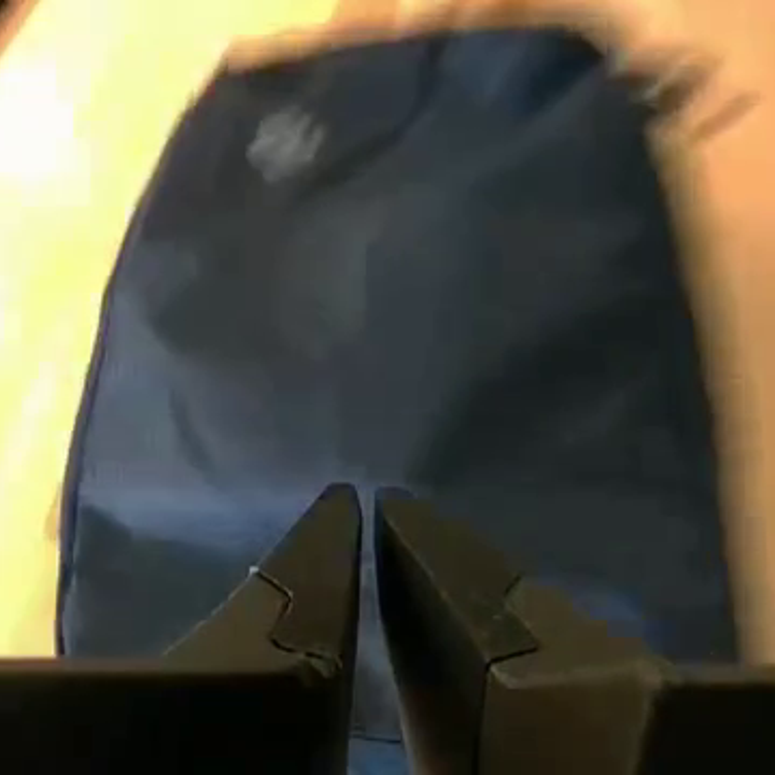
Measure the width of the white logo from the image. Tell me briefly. The width of the white logo is 35 mm.
